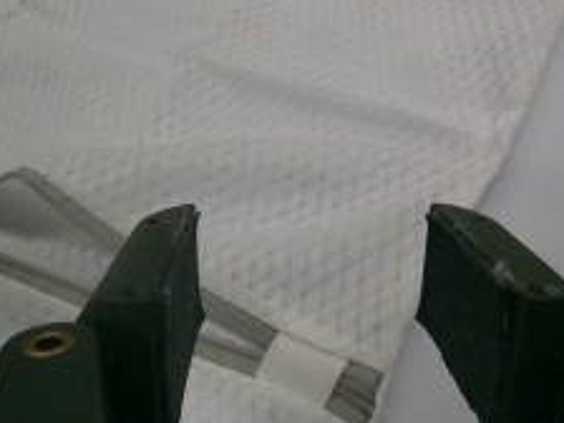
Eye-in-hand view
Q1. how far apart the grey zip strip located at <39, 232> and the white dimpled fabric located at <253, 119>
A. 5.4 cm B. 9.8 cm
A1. B

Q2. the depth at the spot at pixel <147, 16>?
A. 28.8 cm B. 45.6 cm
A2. A

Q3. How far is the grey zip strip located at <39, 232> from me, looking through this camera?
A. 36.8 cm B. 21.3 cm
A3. B

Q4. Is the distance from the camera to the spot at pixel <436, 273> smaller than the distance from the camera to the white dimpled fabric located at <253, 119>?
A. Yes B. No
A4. A

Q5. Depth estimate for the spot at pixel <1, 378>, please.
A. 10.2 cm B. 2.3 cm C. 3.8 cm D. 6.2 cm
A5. D

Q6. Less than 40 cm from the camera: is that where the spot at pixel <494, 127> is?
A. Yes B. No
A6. A

